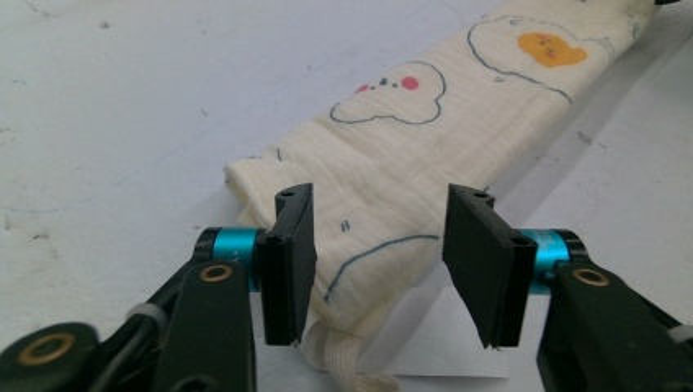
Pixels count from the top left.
Along the camera's viewing axis, the white paper tag at (442, 347) is 12.5 cm out.
Measured from the camera, the farther of the spot at (515, 61) and the spot at (139, 218) is the spot at (515, 61).
As the crow flies, the white paper tag at (442, 347) to the spot at (309, 363) is 4.7 cm.
Of the spot at (249, 48) and the spot at (595, 258), the one sitting further away is the spot at (249, 48).
The camera sees the spot at (309, 363) at a depth of 11.7 cm.
